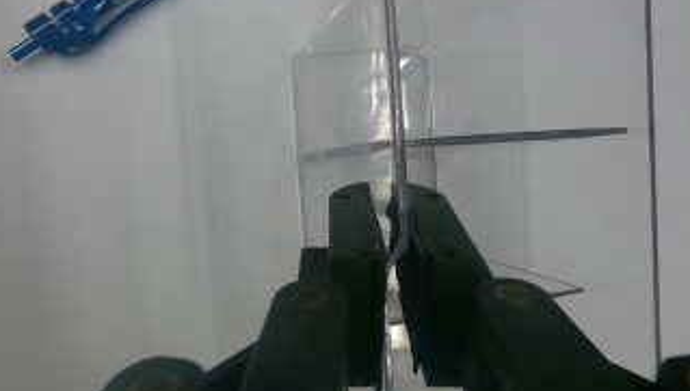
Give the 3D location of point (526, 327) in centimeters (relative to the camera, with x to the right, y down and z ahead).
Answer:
(2.4, 1.8, 6.3)

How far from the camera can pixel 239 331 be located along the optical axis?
18.1 centimetres

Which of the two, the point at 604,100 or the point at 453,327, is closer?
the point at 453,327

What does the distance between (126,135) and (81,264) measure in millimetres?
49

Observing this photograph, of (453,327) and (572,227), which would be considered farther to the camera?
(572,227)

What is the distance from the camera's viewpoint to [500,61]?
0.209 meters

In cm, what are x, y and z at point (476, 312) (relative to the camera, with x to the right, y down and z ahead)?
(1.9, 1.7, 6.9)

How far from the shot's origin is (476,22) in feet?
0.673

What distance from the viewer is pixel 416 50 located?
197 millimetres

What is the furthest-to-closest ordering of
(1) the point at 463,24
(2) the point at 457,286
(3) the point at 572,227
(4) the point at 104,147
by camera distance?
(3) the point at 572,227
(1) the point at 463,24
(4) the point at 104,147
(2) the point at 457,286

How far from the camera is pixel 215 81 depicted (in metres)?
0.175

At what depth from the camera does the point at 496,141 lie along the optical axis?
0.210m

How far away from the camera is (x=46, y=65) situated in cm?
15.8

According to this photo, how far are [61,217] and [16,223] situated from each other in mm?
14

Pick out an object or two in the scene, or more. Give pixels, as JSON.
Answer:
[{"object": "thin clear wall", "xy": [396, 109]}]

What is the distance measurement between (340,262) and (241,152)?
0.360 ft

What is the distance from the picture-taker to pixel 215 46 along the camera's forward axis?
17.4 centimetres

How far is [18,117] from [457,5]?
17.4cm
